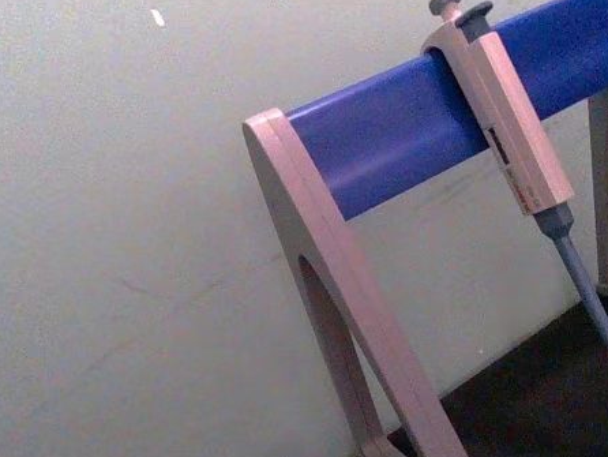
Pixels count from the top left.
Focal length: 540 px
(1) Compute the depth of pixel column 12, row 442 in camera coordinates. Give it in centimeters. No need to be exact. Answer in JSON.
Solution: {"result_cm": 37}
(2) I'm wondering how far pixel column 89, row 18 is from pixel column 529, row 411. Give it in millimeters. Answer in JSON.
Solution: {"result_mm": 359}
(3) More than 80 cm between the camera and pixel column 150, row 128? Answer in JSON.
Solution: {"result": false}
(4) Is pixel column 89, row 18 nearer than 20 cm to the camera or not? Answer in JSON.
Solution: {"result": false}
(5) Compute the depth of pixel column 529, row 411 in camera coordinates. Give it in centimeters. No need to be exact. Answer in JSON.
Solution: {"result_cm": 32}
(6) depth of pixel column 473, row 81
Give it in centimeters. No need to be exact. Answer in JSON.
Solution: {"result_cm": 21}
